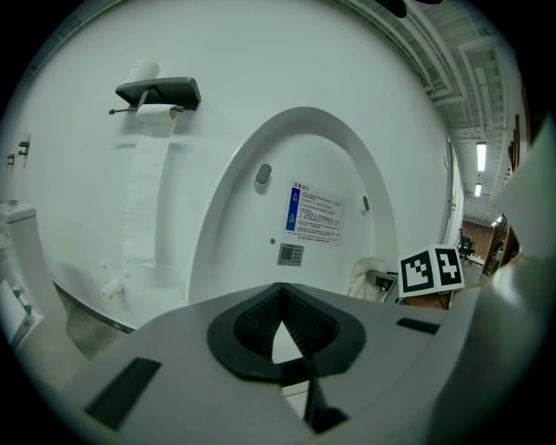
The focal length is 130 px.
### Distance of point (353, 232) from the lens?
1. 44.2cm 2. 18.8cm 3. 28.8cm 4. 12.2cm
3

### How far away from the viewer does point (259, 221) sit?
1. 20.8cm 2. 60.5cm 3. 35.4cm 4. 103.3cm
1

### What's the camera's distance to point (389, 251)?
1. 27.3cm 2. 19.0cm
1

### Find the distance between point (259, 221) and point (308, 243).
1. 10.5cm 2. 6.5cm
1

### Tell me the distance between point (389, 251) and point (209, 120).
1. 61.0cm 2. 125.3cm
1

